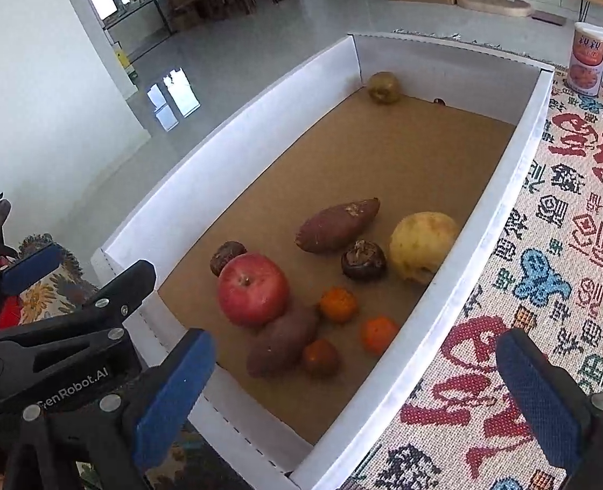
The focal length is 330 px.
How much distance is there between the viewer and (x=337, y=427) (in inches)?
6.15

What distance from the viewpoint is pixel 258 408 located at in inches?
10.07

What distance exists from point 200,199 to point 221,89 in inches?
76.32

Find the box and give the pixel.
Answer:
[483, 253]

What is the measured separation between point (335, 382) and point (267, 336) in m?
0.07

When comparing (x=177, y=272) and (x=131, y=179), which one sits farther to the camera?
(x=131, y=179)

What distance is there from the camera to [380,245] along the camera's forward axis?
0.32 metres

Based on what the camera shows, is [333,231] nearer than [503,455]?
No

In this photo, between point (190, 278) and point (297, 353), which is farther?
point (190, 278)

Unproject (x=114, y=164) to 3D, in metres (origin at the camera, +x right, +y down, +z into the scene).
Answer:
(-1.151, -0.465, 1.740)

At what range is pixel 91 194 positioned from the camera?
1.70 metres

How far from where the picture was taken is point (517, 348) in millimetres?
84

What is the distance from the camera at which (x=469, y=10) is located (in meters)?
1.80

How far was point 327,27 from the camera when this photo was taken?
86.15 inches

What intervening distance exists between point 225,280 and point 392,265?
0.473 feet

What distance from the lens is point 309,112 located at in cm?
44.5

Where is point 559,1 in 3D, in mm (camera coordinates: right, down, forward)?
(1838, -1850, 1388)

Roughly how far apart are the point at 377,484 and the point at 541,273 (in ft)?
0.77
